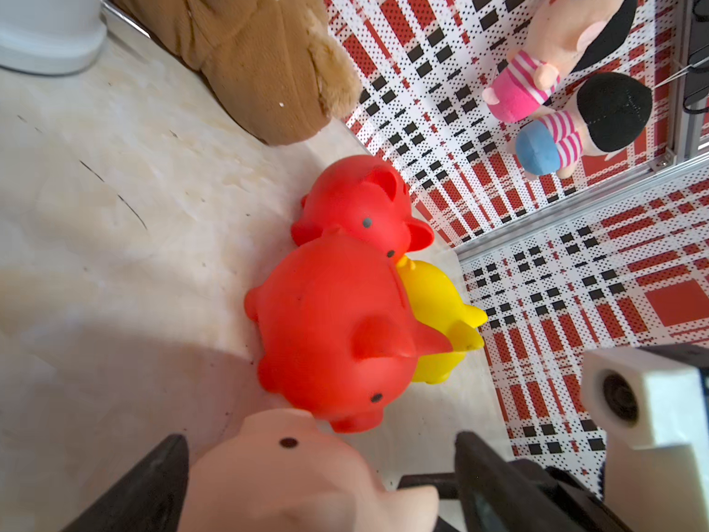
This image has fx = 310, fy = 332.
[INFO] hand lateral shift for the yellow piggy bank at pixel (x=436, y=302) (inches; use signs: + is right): 4.4
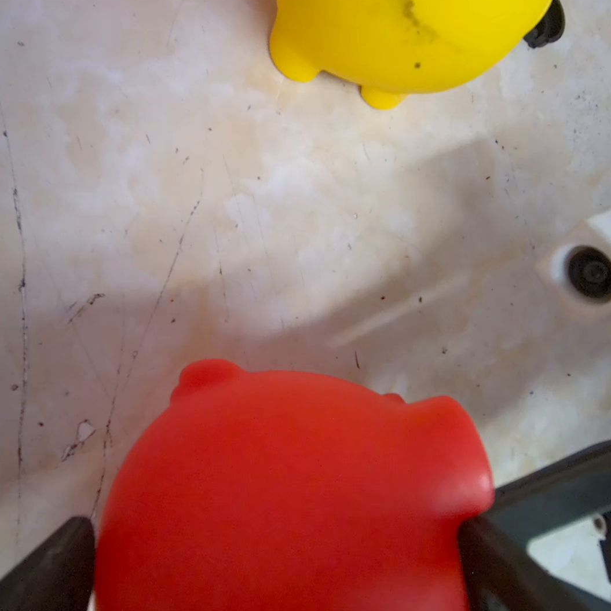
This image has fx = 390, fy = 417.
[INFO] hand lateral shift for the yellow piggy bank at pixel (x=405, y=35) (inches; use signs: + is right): 1.9
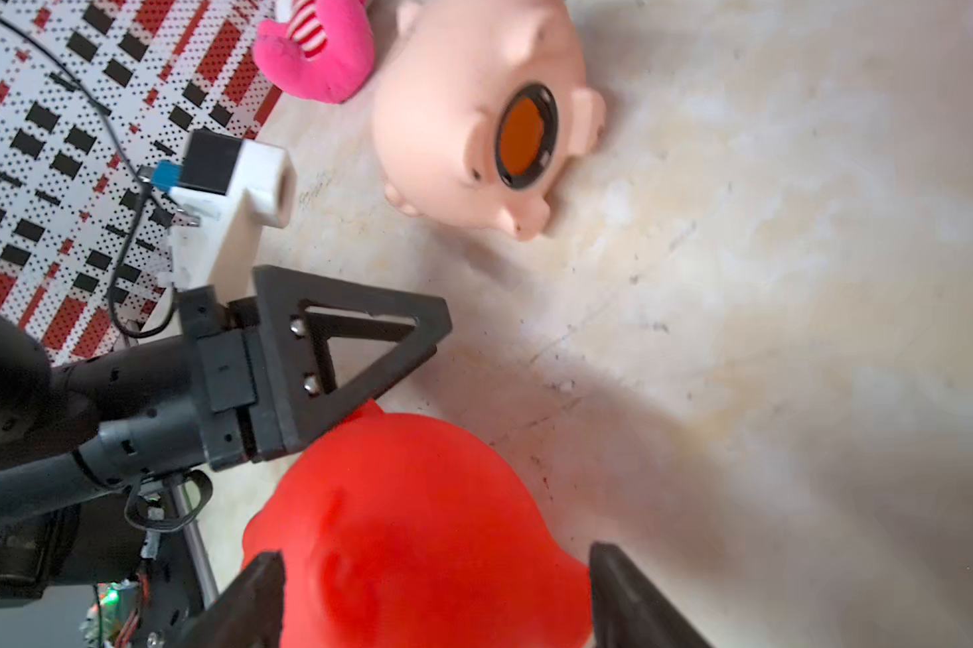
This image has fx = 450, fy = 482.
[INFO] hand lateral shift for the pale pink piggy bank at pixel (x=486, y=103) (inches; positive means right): 0.9
